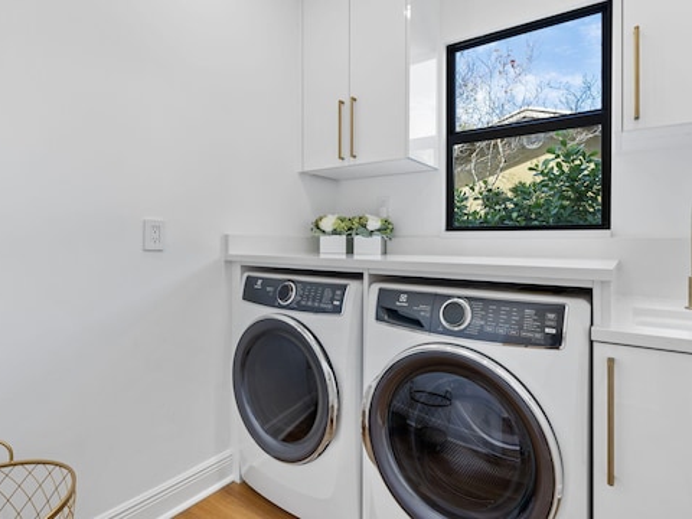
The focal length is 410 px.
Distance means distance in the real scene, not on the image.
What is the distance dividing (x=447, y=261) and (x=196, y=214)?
3.53 ft

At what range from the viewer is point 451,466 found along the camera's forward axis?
48.1 inches

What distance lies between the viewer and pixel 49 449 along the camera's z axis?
1.37m

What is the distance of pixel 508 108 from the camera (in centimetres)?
198

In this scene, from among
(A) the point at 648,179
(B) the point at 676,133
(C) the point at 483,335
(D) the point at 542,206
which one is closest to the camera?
(C) the point at 483,335

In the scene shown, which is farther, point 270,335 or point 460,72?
point 460,72

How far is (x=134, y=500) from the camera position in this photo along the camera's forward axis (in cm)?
157

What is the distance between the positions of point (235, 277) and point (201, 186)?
423mm

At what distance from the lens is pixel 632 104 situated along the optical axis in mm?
1260

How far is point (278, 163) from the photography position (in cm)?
210

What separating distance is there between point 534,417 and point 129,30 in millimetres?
1846

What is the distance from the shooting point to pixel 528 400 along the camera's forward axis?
1017mm

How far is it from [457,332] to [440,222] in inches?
41.0

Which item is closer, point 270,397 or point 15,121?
point 15,121

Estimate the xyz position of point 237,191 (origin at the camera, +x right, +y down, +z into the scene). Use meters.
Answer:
(-0.49, -0.31, 1.91)

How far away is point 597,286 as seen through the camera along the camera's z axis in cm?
99

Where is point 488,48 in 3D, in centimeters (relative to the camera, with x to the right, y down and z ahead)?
(72, -107, 203)

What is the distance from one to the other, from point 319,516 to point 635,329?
124 centimetres

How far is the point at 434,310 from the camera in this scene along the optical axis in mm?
1213

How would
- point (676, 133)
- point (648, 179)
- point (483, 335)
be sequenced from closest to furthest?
1. point (483, 335)
2. point (676, 133)
3. point (648, 179)

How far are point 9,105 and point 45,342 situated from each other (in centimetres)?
72

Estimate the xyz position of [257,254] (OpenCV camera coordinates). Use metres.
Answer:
(-0.38, -0.02, 1.78)

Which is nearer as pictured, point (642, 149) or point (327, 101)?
point (642, 149)
